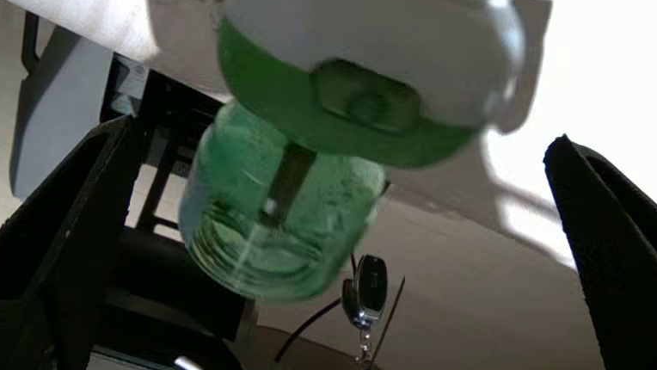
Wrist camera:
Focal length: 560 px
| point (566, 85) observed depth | 19 cm |
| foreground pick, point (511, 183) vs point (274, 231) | point (274, 231) |
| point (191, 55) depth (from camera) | 20 cm |
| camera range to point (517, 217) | 23 cm |
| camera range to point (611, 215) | 10 cm |
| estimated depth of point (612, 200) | 10 cm |
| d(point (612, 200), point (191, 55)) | 15 cm |
